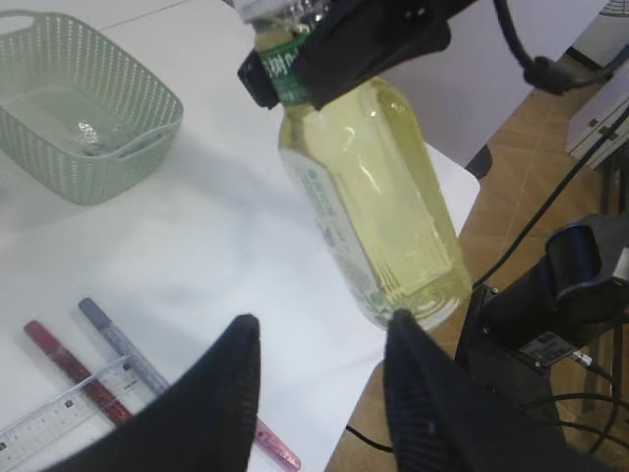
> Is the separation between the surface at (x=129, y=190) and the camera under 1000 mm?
Yes.
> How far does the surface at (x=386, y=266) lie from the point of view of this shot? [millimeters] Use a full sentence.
The depth of the surface at (x=386, y=266) is 249 mm.
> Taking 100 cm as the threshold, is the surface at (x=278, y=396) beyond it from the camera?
No.
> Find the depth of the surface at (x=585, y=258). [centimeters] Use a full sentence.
Looking through the camera, the surface at (x=585, y=258) is about 48.8 cm away.
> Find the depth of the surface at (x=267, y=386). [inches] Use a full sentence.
The surface at (x=267, y=386) has a depth from the camera of 18.5 in.
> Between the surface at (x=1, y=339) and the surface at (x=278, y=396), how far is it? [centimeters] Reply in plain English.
Straight-line distance, the surface at (x=278, y=396) to the surface at (x=1, y=339): 24.6 cm.
